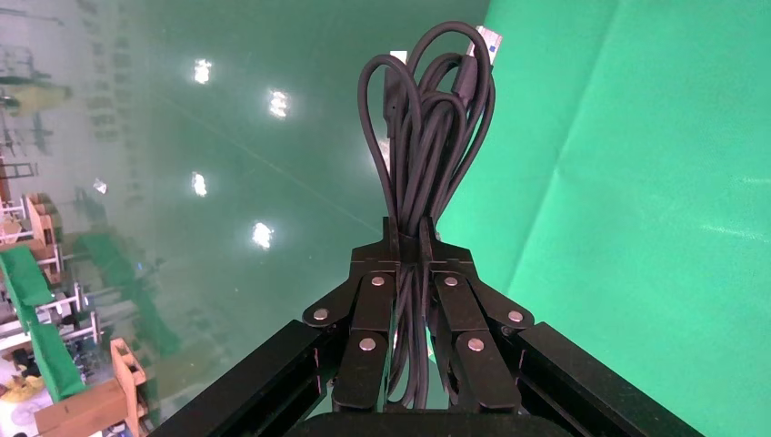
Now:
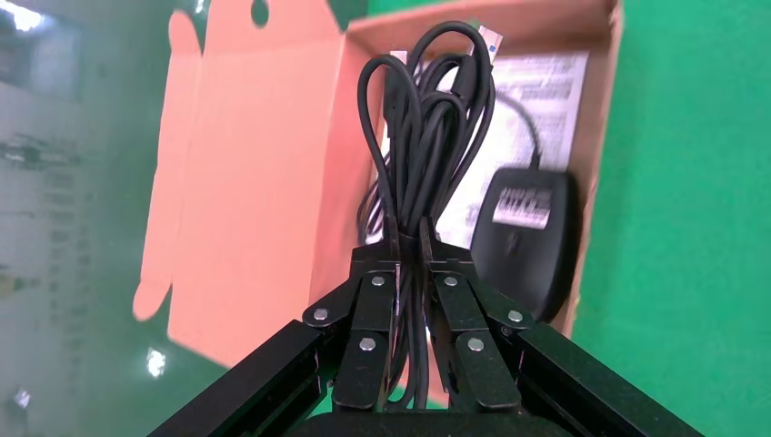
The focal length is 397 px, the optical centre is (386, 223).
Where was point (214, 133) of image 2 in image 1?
out of view
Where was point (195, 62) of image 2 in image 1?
out of view
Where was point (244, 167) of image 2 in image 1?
out of view
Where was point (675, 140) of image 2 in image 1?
out of view
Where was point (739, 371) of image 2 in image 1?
out of view
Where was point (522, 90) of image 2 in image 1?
out of view
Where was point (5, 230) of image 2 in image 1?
out of view
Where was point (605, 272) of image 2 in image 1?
out of view
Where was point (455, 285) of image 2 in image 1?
on the gripper
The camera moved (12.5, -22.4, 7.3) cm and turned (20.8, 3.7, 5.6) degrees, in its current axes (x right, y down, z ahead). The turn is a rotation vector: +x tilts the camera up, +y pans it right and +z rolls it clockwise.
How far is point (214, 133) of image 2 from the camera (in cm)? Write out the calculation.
Match in image 1: out of view, so can't triangulate
Depth ≈ 36.5 cm
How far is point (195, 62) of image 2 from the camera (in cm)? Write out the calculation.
Match in image 1: out of view, so can't triangulate
Depth ≈ 39.2 cm
